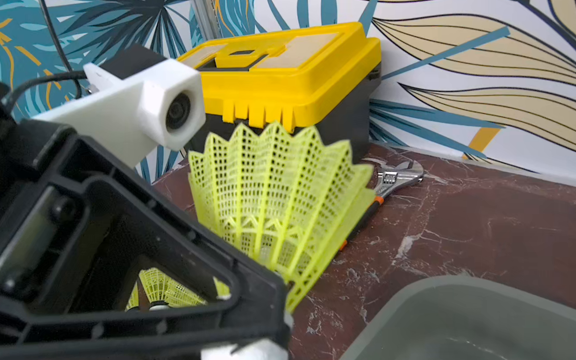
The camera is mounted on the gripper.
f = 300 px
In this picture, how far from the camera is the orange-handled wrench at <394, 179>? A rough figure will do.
~44 cm.
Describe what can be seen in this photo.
A black gripper is in the foreground, with a yellow plastic shuttlecock in front of it and more shuttlecocks visible through its frame. Behind are an adjustable wrench and a toolbox, with part of a grey container at the lower right. The wall at the back has a colourful leaf pattern.
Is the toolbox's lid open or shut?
Shut
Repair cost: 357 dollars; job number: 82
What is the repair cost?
The repair cost is 357 dollars.
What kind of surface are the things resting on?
They are on a dark reddish-brown surface with pale, marble-like veins.
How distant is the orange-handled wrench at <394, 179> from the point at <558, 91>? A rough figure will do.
~18 cm.
